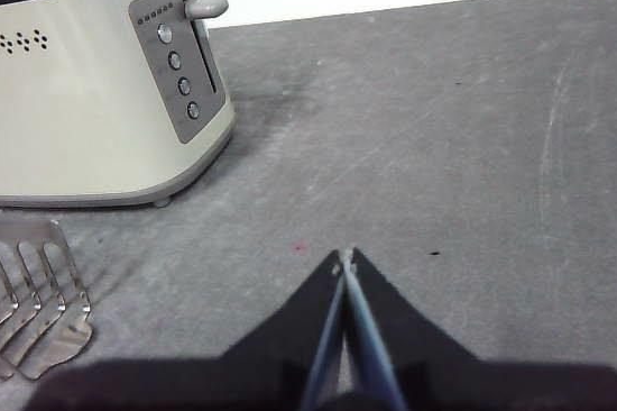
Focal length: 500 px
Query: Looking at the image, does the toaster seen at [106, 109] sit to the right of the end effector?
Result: no
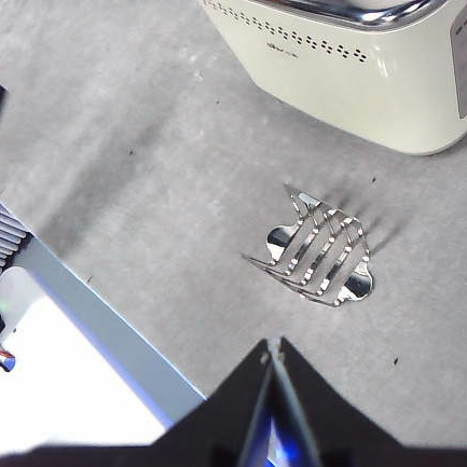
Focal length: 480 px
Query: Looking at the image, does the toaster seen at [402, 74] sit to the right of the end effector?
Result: yes
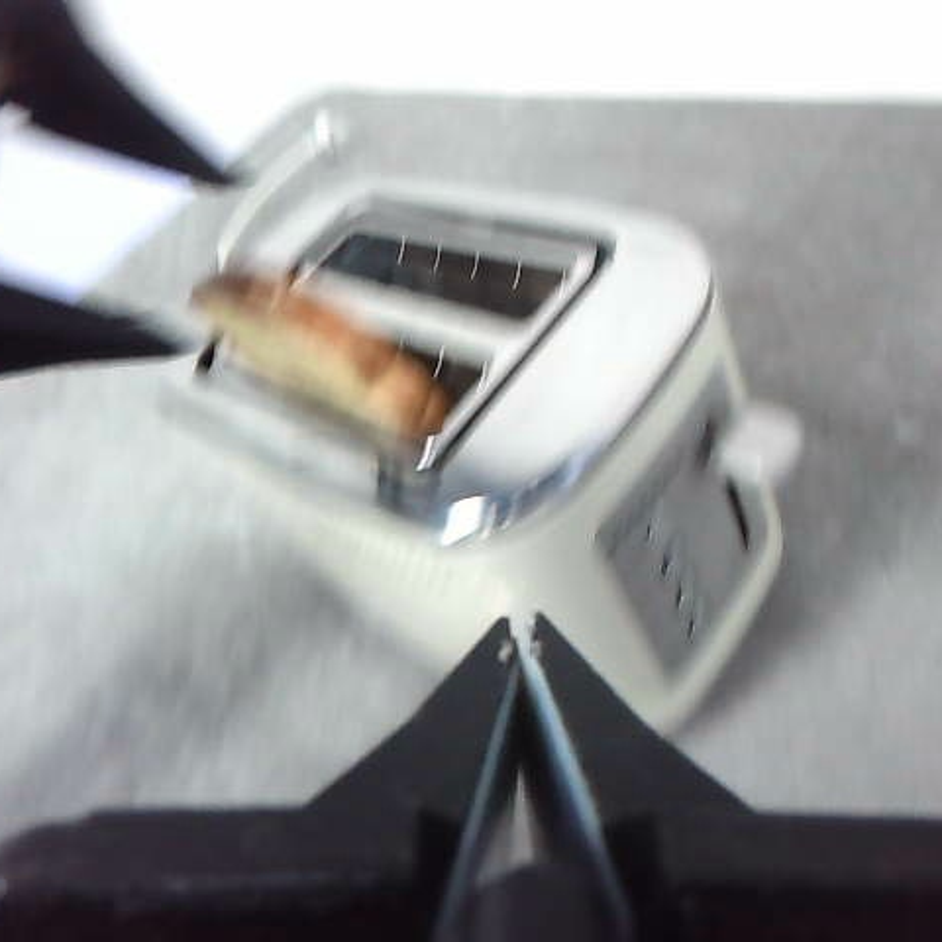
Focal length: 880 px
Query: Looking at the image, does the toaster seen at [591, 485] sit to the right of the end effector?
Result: yes
